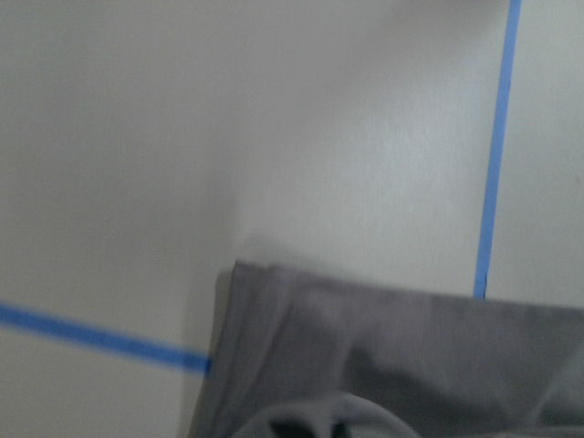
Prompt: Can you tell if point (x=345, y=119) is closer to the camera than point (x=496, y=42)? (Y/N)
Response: Y.

